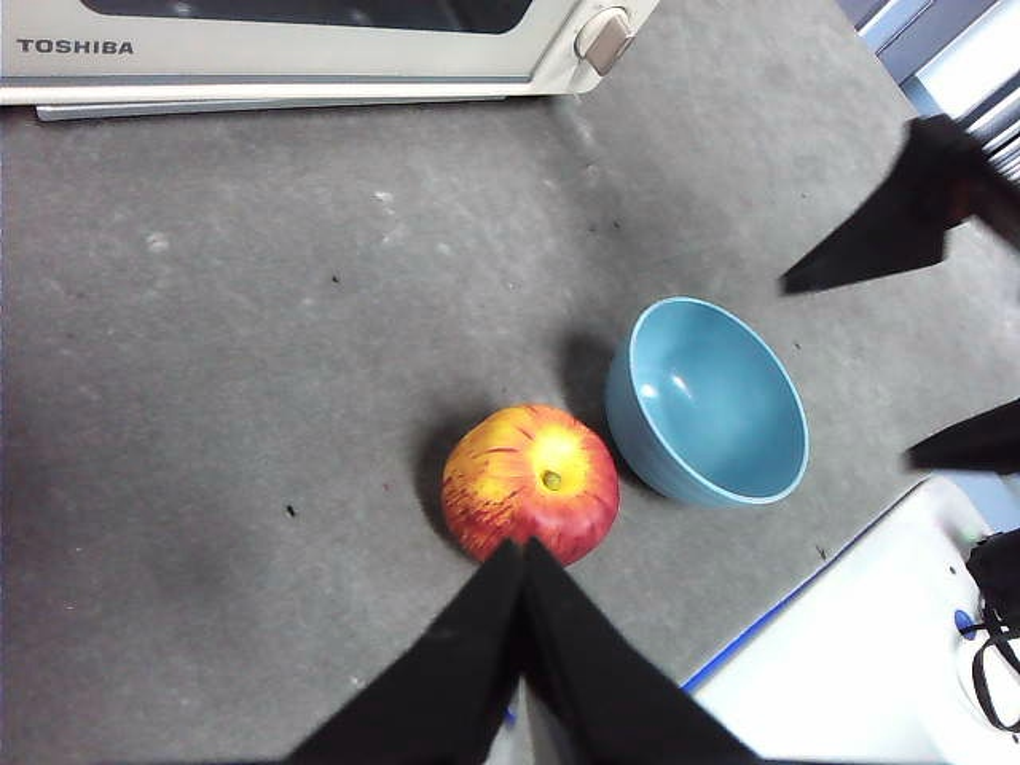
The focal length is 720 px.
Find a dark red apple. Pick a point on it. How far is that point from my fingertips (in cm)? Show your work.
Where the fingertips would meet: at (528, 557), depth: about 12.3 cm
Dark red apple: at (531, 482), depth: about 30.2 cm
Forward = object depth - fingertip depth = 30.2 - 12.3 = 17.9 cm
Right of the fingertips: about 0.3 cm
Down from the fingertips: about 1.2 cm
Straight-line distance = sqrt(forward^2 + right^2 + down^2) = sqrt(17.9^2 + 0.3^2 + 1.2^2) = 17.9 cm
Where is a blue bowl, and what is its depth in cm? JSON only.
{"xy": [710, 400], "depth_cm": 44.8}
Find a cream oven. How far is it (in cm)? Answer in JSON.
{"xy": [319, 54], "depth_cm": 36.4}
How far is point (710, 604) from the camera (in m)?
0.39
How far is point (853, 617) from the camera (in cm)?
44.5
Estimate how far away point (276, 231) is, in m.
0.37
